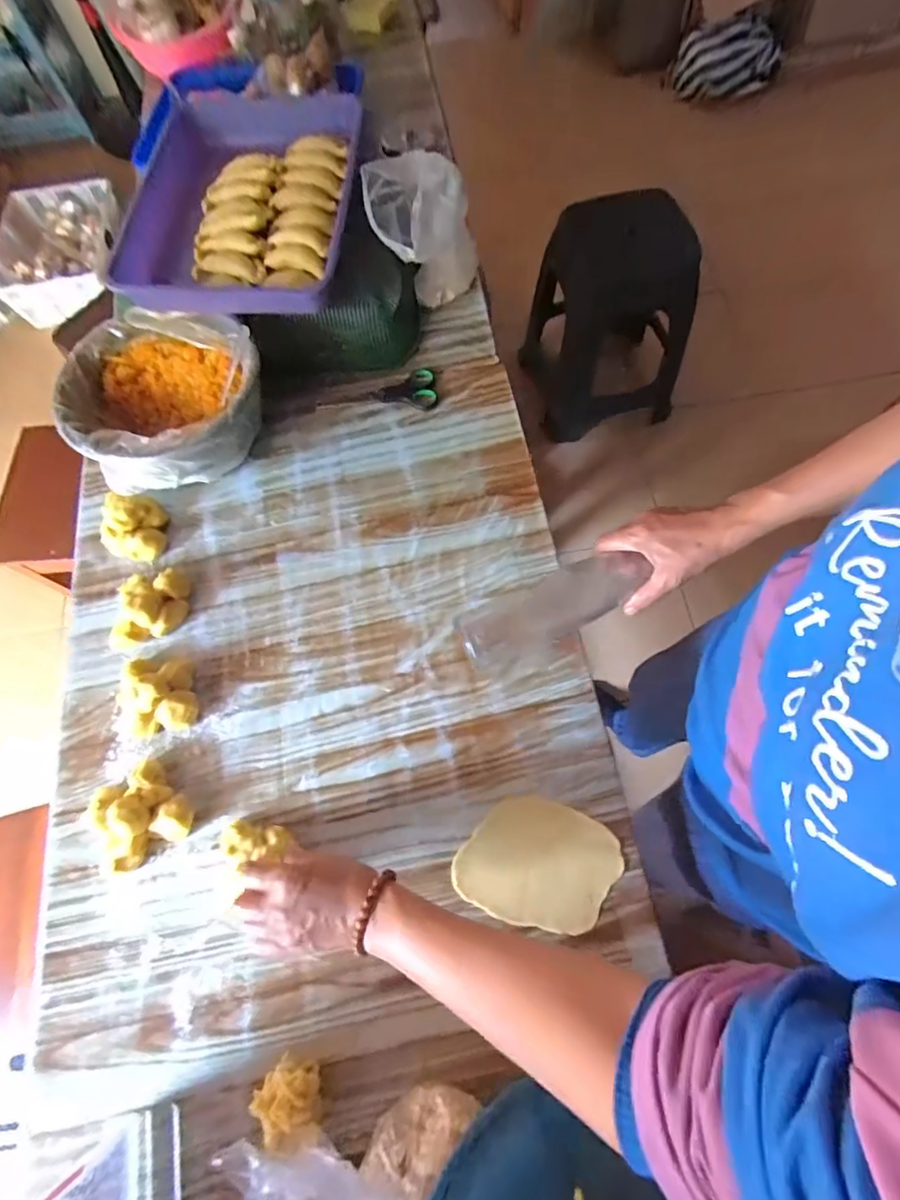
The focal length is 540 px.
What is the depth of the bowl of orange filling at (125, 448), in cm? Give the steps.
Opposite edges: (53, 401), (261, 401)
Physical size ≈ 26.4 cm
Size in pixels = 261 - 53 = 208 px
Depth = focal length × physical size / size in pixels = 540 × 26.4 / 208 = 68.5 cm
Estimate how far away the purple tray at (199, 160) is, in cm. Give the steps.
Opposite edges: (127, 208), (349, 206)
Physical size ≈ 28.9 cm
Size in pixels = √((349 - 127)² + (208 - 206)²) = 222 px
Depth = focal length × physical size / size in pixels = 540 × 28.9 / 222 = 70.3 cm
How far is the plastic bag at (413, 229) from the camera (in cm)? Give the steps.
Opposite edges: (402, 153), (440, 307)
Physical size ≈ 21.0 cm
Size in pixels = √((440 - 402)² + (307 - 153)²) = 159 px
Depth = focal length × physical size / size in pixels = 540 × 21.0 / 159 = 71.3 cm
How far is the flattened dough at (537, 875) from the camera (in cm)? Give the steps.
Opposite edges: (459, 849), (598, 922)
Physical size ≈ 15.2 cm
Size in pixels = √((598 - 459)² + (922 - 849)²) = 157 px
Depth = focal length × physical size / size in pixels = 540 × 15.2 / 157 = 52.3 cm
